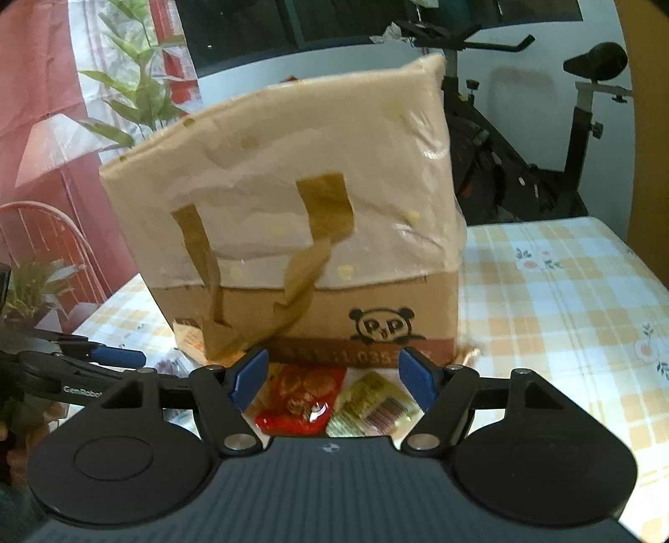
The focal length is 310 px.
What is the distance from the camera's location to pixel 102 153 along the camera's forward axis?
52.8cm

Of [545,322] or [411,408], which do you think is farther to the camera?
[545,322]

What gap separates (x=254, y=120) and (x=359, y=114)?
0.059m

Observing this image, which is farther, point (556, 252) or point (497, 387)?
point (556, 252)

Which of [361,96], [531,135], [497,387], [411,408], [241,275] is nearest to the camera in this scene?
[497,387]

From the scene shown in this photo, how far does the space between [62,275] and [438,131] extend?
697mm

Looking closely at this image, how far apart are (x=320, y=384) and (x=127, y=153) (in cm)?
24.7

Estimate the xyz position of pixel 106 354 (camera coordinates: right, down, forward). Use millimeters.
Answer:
(-203, 71, 223)

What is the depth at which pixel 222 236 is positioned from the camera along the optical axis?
0.211 metres

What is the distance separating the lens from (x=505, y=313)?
257 mm

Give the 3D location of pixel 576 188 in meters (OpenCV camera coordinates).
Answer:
(0.796, -0.286, 0.751)

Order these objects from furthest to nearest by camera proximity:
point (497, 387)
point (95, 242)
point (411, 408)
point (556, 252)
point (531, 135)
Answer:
point (531, 135), point (95, 242), point (556, 252), point (411, 408), point (497, 387)

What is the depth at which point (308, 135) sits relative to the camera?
154 millimetres

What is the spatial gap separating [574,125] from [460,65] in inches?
29.34

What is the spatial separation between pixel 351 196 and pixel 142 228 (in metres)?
0.189

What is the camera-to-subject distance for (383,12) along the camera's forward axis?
1.226 meters

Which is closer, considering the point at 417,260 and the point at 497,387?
the point at 497,387

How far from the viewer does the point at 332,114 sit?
0.144 m

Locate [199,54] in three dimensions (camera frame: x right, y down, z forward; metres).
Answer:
(-0.573, -0.963, 1.015)

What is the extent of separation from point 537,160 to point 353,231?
130.7 centimetres

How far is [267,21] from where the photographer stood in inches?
42.57

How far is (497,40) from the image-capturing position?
895 mm

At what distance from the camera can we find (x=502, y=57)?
0.923m
